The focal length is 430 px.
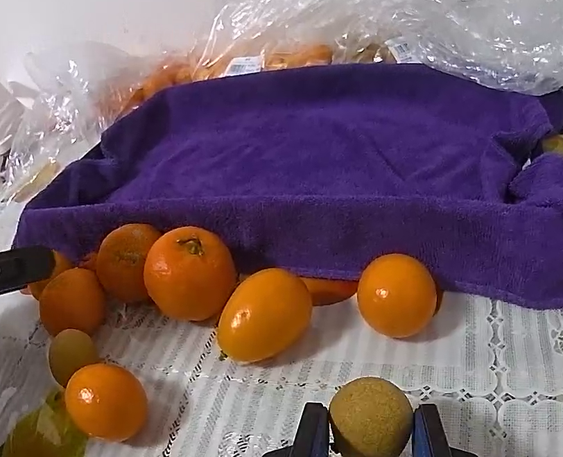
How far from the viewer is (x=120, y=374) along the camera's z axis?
0.153 m

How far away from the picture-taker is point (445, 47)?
318 mm

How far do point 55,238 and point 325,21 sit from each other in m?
0.342

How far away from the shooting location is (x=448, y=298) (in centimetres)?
17.2

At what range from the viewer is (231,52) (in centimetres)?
46.9

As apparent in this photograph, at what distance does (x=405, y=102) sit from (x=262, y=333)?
24.1 cm

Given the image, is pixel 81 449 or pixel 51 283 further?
pixel 51 283

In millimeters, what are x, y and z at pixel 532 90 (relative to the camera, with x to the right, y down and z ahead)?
(163, -103, 246)

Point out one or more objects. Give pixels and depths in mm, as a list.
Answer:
- small round yellow-brown fruit [371, 422]: 102 mm

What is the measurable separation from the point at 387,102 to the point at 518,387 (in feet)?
0.845

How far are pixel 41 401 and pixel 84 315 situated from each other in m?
0.050

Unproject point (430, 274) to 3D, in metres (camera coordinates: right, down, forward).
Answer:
(0.058, 0.017, 0.159)

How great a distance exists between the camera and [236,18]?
466 mm

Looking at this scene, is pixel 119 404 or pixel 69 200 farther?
pixel 69 200

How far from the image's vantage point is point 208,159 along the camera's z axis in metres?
0.323

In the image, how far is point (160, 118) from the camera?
1.291 ft

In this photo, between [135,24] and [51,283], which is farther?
[135,24]

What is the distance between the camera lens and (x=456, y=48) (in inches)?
12.29
